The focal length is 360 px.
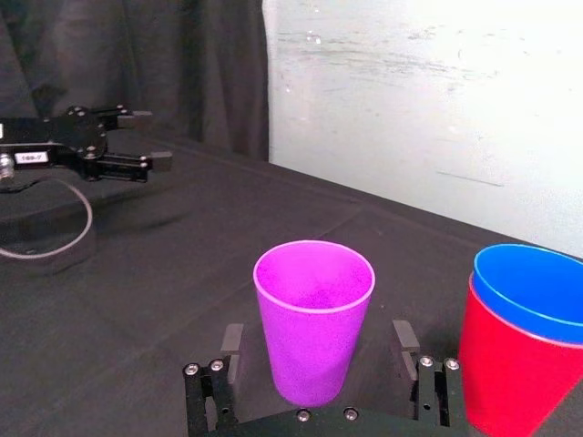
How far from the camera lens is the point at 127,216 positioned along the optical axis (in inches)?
16.57

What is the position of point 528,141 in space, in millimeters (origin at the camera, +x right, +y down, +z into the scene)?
(394, -140, 600)

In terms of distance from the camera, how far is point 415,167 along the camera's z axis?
743 millimetres

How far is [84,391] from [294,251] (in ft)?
0.504

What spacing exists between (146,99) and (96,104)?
102 mm

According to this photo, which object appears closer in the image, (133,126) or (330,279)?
(330,279)

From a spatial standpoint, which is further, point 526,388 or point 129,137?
point 129,137

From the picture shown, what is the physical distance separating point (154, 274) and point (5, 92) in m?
0.534

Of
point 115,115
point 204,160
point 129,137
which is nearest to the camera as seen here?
point 115,115

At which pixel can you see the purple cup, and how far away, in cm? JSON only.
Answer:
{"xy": [314, 318], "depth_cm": 16.4}

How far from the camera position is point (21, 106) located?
0.622 meters

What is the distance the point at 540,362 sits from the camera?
0.157 metres

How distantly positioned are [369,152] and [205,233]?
51.6 cm

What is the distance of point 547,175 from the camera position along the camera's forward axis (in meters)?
0.599

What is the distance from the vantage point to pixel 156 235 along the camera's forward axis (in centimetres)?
38.3

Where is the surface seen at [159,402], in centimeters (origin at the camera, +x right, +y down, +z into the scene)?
(-8.0, 10.6, 21.0)

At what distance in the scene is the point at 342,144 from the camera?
834 millimetres

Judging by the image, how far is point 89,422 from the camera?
0.650 feet
